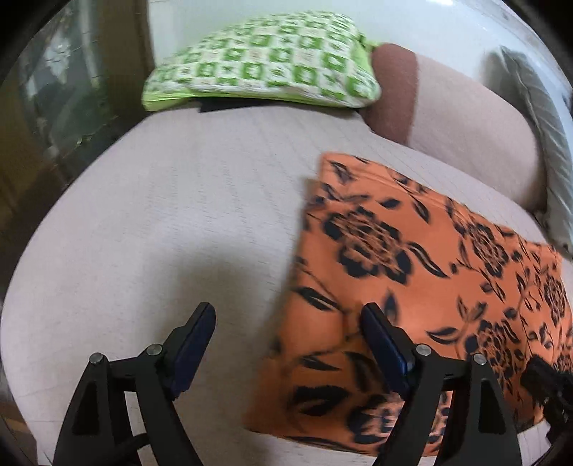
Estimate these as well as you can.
| the spot at pixel (263, 262) camera distance | 19 cm |
| the spot at pixel (468, 219) distance to camera | 19 cm |
| the spot at pixel (447, 289)-to-spot at pixel (160, 276) depth gap | 3 cm |
| direct distance the spot at pixel (160, 276)–the spot at pixel (263, 262) | 9 cm |
| the spot at pixel (161, 332) depth | 14 cm |
